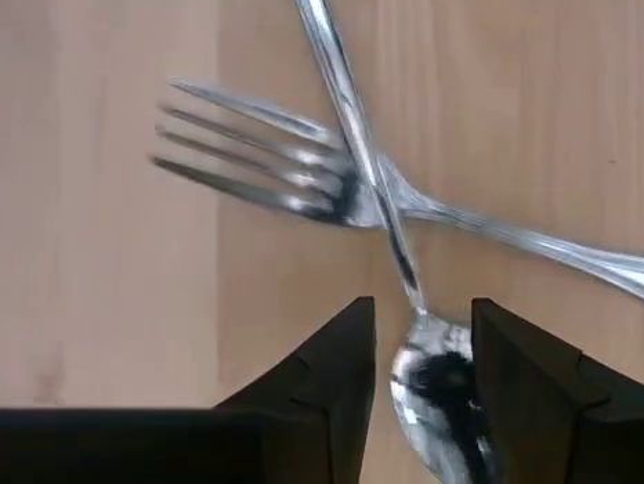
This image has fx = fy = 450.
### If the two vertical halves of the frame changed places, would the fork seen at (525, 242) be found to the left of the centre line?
yes

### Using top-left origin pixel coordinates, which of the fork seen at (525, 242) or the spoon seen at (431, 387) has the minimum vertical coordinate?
the fork

